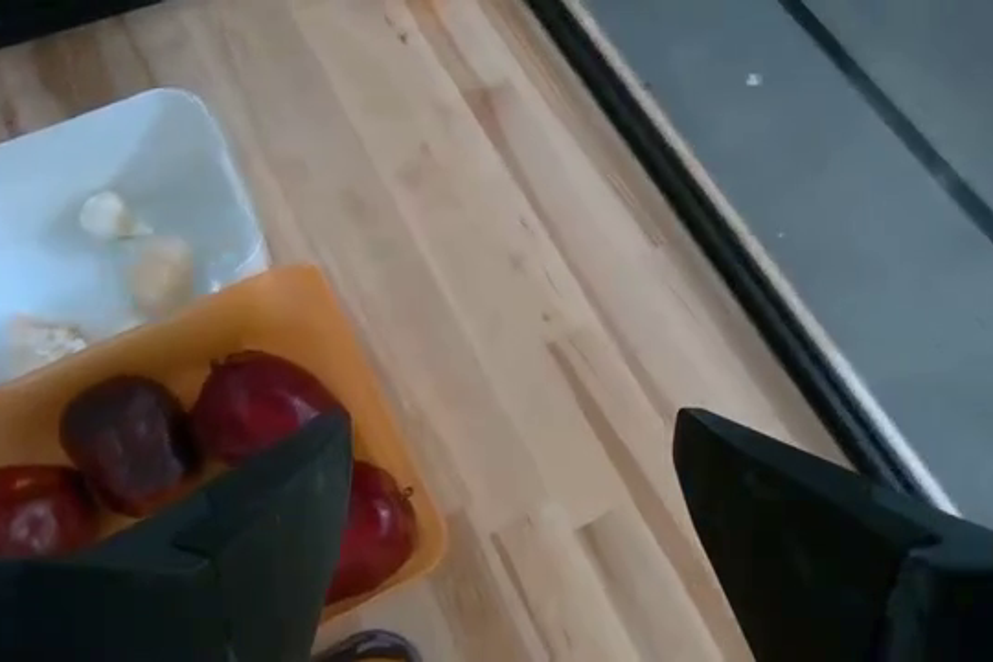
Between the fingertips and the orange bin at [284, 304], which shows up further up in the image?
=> the orange bin at [284, 304]
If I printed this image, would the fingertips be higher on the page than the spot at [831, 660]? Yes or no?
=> yes
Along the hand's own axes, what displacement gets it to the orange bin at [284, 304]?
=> 12.3cm left; 5.3cm down; 24.3cm forward
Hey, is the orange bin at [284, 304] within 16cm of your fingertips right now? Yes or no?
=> no
